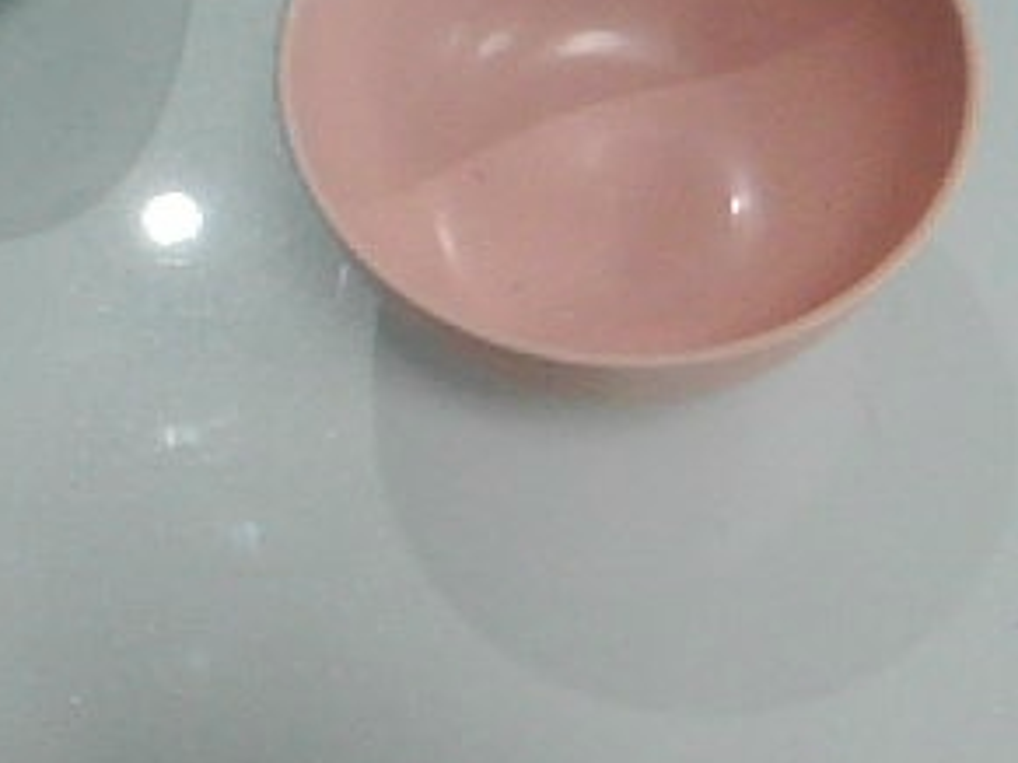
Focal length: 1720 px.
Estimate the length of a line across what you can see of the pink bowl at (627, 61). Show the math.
True size ≈ 13.5 cm
Edge pixels: (281, 78), (970, 78)
Size in the image = 970 − 281 = 689 px
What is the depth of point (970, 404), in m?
0.370
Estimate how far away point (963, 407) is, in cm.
36.9
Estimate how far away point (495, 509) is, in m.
0.363
